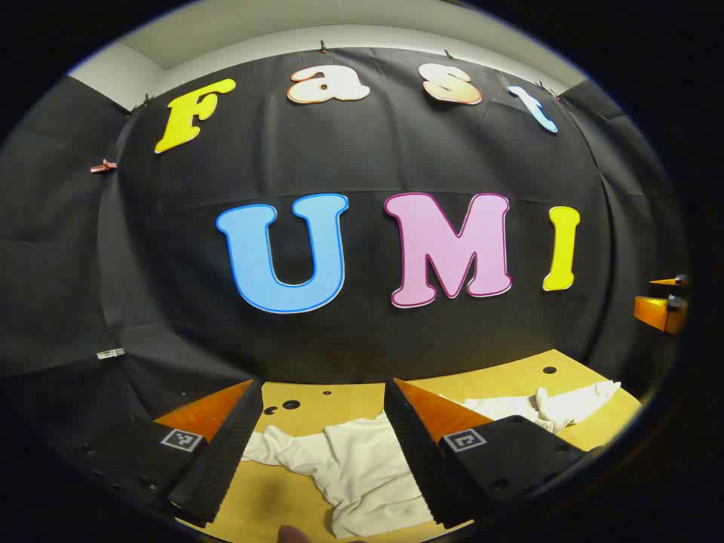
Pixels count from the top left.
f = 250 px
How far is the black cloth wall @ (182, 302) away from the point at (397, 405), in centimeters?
About 72.8 centimetres
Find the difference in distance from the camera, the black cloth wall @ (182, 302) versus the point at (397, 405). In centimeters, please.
About 46.3 centimetres
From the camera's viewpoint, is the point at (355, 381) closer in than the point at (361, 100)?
No
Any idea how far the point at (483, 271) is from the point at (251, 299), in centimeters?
About 61.6 centimetres
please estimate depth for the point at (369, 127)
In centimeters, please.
About 52.5 centimetres
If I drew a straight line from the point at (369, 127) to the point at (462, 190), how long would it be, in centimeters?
About 29.9 centimetres
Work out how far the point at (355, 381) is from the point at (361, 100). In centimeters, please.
About 97.1 centimetres
